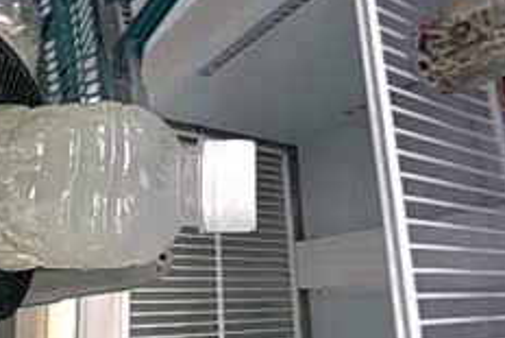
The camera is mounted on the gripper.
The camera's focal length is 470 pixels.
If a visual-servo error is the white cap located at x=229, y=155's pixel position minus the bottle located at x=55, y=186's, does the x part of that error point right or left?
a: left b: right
b
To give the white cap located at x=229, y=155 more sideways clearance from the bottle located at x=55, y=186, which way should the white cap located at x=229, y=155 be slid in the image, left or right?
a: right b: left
a
